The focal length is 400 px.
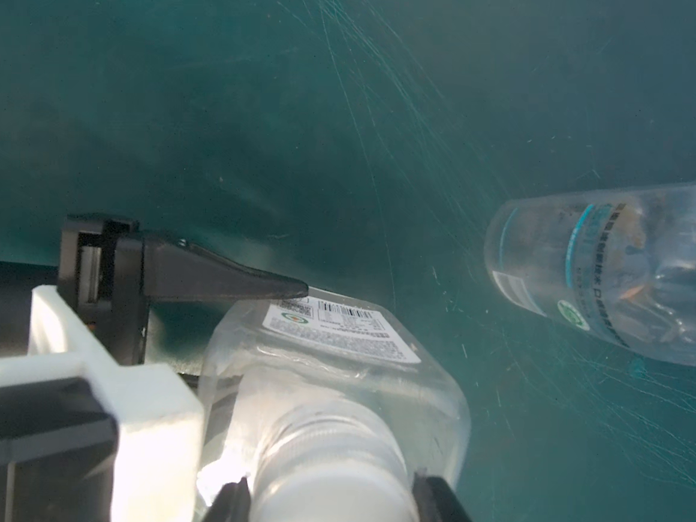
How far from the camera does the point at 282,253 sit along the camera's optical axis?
252mm

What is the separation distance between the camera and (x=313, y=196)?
0.829 ft

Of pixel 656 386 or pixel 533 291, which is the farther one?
pixel 656 386

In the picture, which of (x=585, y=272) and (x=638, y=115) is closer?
(x=585, y=272)

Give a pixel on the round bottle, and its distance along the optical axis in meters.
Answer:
(645, 288), 0.154 meters

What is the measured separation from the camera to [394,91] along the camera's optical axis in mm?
255

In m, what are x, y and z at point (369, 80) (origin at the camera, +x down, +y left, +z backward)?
(-0.103, -0.012, -0.252)

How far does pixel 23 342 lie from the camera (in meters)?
0.14

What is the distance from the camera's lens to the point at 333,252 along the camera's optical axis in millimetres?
256

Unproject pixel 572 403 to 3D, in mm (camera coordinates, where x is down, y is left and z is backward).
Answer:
(92, -152, -286)

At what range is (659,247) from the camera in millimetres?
151

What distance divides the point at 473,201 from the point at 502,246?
0.119 ft

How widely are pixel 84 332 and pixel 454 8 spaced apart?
259 mm

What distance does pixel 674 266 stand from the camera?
0.15 m

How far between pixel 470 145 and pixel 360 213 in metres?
0.08

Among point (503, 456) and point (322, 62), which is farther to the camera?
point (503, 456)

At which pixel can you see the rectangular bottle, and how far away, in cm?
[340, 343], 14.5 cm

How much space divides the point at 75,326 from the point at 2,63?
0.21 metres

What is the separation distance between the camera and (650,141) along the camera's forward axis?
27.9 cm
